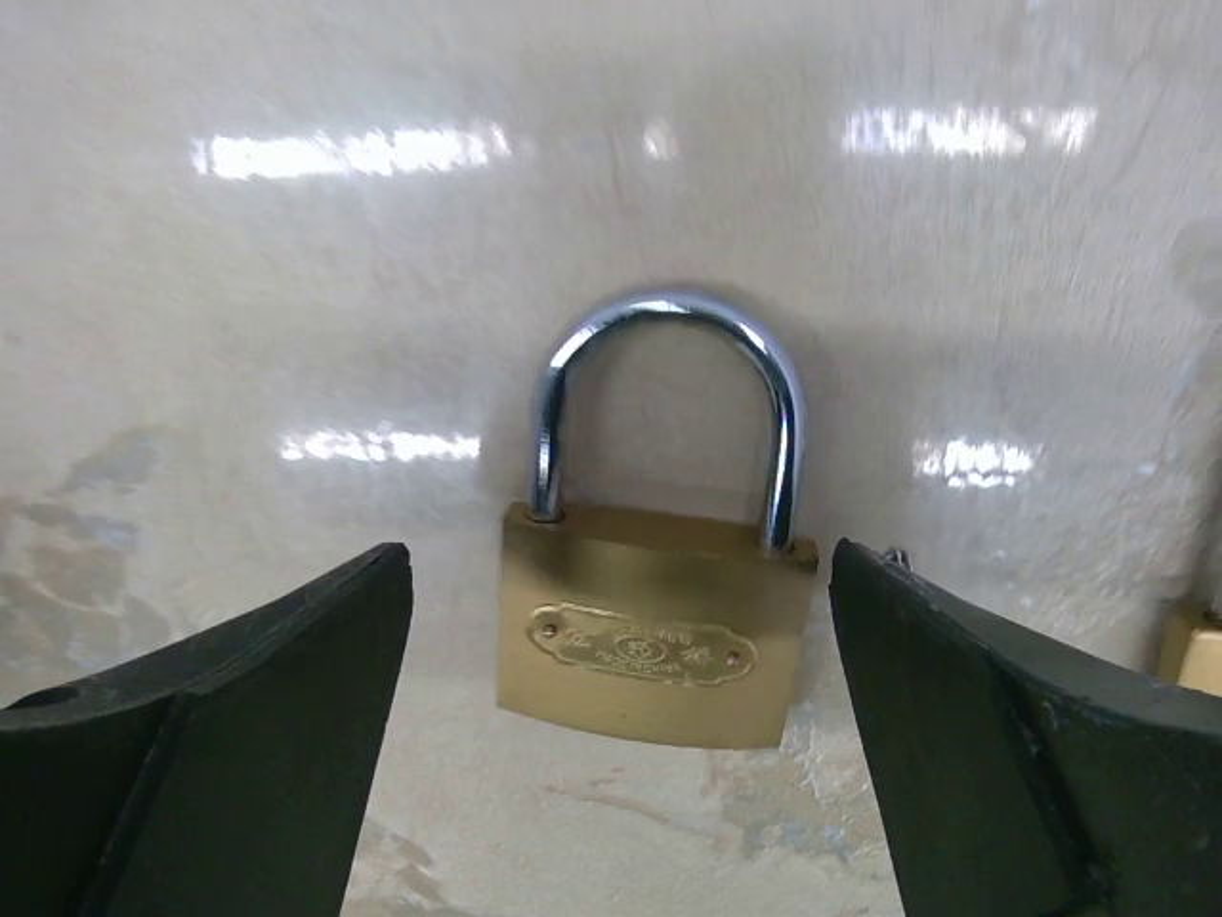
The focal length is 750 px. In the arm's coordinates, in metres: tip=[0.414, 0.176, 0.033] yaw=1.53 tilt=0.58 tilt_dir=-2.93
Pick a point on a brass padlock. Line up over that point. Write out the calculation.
Brass padlock: pixel (652, 625)
Where the gripper would land: (623, 549)
Error right in the image ≈ 0.006 m
Error up in the image ≈ -0.017 m
Image right, in the arm's axes = (cos(yaw), sin(yaw)) = (cos(1.53), sin(1.53)) = (0.041, 0.999)
Image up, in the arm's axes = (-sin(yaw), cos(yaw)) = (-0.999, 0.041)
Move = error right · image right + error up · image up = 0.006 · (0.041, 0.999) + (-0.017) · (-0.999, 0.041) = (0.017, 0.005) m
Goal = tip + move = (0.414, 0.176) + (0.017, 0.005) = (0.431, 0.181) m
Distance to move = √(0.017² + 0.005²) = 0.018 m
Lined up before the move (within 0.02 m)? 0.018 < 0.02, so yes
